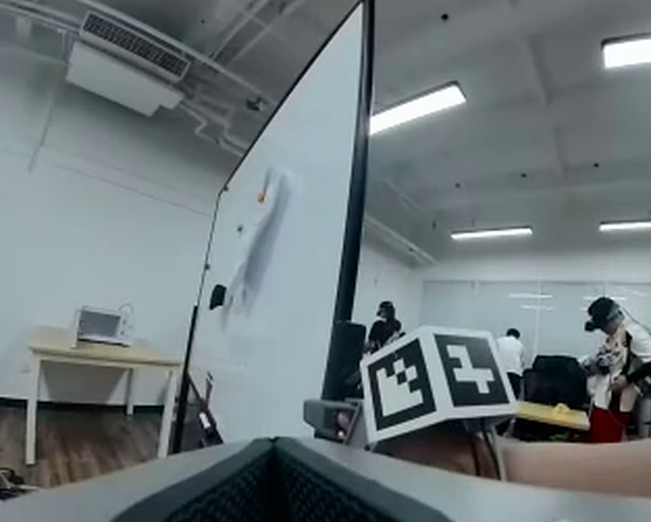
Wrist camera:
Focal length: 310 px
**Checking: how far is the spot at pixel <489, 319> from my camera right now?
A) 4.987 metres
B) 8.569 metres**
A

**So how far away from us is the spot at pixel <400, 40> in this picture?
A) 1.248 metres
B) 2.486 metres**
B

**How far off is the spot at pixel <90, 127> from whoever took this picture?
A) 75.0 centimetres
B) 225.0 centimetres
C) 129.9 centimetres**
B

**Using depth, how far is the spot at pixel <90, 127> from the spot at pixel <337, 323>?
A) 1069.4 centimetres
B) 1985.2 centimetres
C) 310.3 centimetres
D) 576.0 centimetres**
C

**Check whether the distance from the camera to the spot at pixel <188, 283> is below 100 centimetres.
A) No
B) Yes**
A

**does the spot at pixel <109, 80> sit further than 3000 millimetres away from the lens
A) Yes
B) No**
B

